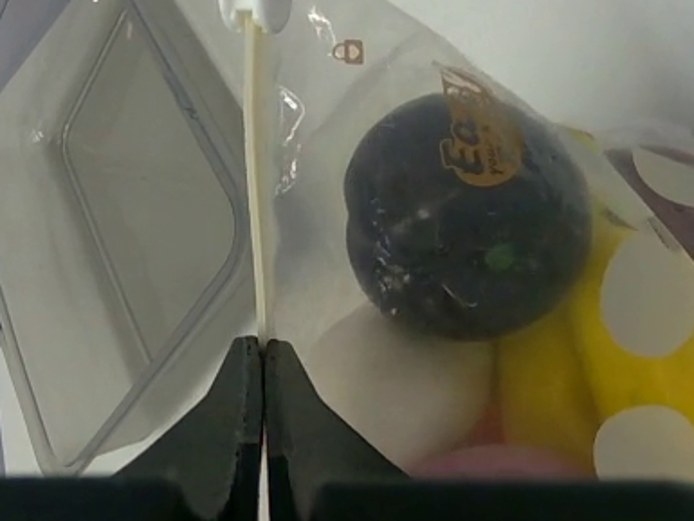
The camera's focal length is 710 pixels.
Q1. If I'm looking through this camera, how far away is the spot at pixel <114, 112>? Reply in plain English.
A1. The estimated depth of the spot at pixel <114, 112> from the camera is 63.3 cm.

Q2. Check whether the distance from the camera to the spot at pixel <383, 366> is below 10 cm. True or false?
A2. False.

Q3. Guess how far the spot at pixel <655, 283> is from the lens. Reply in plain English.
A3. From the lens, the spot at pixel <655, 283> is about 18.7 cm away.

Q4. Can you tell how far the spot at pixel <527, 56> is from the camera? Reply in plain English.
A4. Along the camera's viewing axis, the spot at pixel <527, 56> is 36.9 cm out.

Q5. I'm trying to tell which is farther from the camera, the spot at pixel <100, 464> or the spot at pixel <570, 366>. Reply in plain English.
A5. From the camera's viewpoint, the farther of the spot at pixel <100, 464> and the spot at pixel <570, 366> is the spot at pixel <100, 464>.

